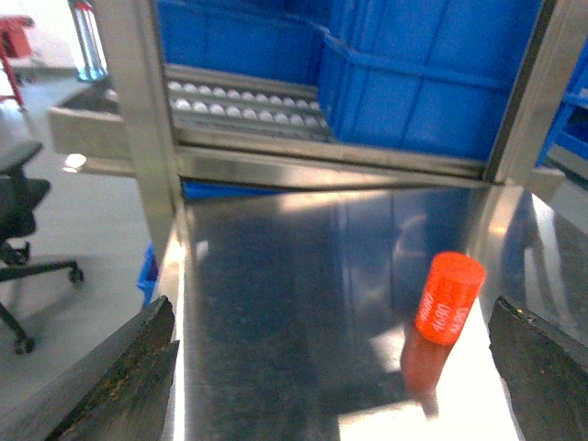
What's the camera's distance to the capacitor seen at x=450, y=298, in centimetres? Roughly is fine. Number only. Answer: 34
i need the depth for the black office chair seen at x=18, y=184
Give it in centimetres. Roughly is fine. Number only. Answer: 121
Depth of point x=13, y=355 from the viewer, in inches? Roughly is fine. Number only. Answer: 50
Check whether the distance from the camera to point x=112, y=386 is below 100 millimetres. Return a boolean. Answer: True
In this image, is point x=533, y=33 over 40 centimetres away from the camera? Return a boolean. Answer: True
